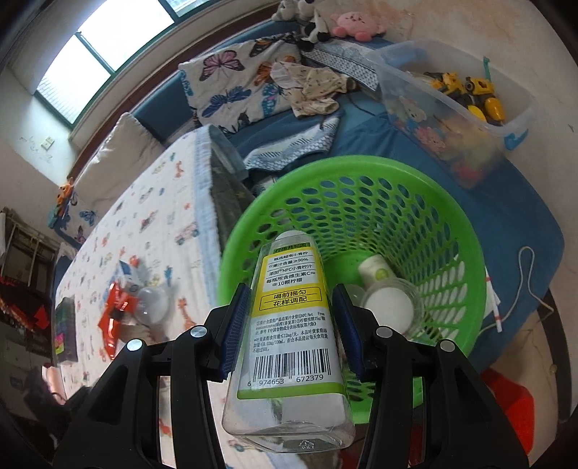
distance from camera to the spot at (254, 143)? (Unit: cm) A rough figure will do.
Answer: 83 cm
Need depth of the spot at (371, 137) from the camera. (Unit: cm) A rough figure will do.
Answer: 63 cm
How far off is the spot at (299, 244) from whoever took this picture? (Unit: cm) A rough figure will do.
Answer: 14 cm
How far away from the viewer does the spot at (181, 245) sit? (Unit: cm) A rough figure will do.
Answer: 30 cm
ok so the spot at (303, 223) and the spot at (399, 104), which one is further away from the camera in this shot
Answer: the spot at (399, 104)
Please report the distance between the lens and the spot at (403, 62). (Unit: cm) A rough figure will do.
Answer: 48 cm
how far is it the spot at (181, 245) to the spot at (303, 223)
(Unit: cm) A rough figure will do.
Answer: 18 cm
